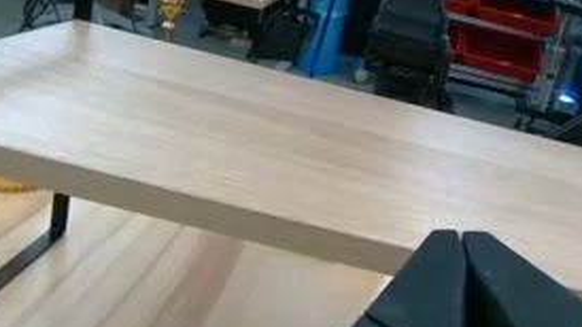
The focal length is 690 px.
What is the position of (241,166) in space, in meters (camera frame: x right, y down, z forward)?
(-0.018, 0.001, 0.267)

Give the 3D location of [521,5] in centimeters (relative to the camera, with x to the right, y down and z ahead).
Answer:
(142.5, -98.2, 408.2)

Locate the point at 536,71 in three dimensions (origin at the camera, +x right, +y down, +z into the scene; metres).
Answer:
(1.572, -0.593, 4.224)

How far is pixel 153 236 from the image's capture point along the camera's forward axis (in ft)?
1.663

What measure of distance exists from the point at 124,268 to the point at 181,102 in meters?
0.176

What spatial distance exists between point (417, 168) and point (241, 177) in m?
0.086

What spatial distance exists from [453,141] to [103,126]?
17.6 cm

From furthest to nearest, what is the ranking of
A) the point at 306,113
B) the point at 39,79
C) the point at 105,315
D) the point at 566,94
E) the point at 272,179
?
the point at 566,94
the point at 105,315
the point at 306,113
the point at 39,79
the point at 272,179

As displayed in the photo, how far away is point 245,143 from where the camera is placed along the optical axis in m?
0.293

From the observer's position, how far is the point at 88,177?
242 millimetres

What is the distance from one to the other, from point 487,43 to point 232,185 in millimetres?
4260

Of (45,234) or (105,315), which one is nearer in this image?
(105,315)

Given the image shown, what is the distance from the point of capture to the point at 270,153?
28.5 cm

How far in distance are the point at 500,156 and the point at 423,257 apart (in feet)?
0.899

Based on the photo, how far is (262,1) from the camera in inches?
81.46

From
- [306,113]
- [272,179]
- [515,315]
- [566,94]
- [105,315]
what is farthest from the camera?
[566,94]

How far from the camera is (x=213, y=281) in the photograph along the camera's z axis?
18.35 inches

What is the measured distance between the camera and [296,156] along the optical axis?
0.953 feet

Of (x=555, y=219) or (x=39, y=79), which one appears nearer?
(x=555, y=219)

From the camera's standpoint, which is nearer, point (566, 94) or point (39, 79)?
point (39, 79)

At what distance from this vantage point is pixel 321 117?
0.347 meters

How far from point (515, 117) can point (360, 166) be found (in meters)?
3.787

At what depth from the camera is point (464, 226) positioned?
0.253 metres
